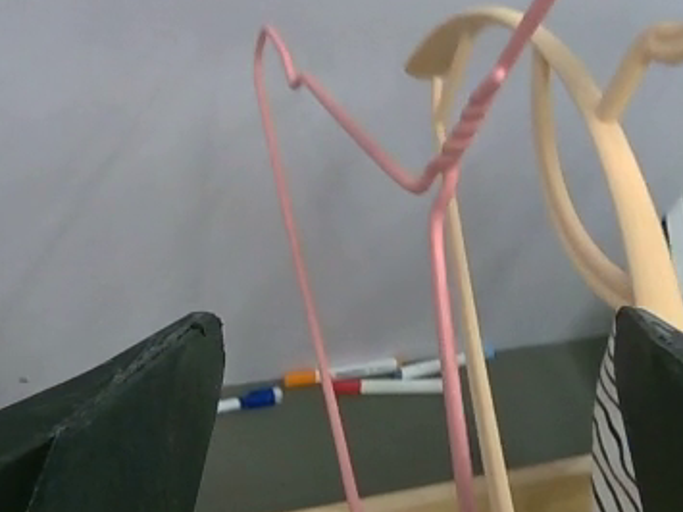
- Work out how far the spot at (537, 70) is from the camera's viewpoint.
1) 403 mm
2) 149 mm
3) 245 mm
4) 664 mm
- 3) 245 mm
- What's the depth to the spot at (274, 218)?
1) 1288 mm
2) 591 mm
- 2) 591 mm
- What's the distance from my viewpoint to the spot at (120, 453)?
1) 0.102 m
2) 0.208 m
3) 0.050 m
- 1) 0.102 m
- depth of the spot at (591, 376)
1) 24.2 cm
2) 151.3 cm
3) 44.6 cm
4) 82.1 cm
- 4) 82.1 cm
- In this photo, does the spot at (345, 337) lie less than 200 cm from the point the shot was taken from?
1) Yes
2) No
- 1) Yes
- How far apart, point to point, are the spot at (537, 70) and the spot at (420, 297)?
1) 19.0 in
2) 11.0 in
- 1) 19.0 in
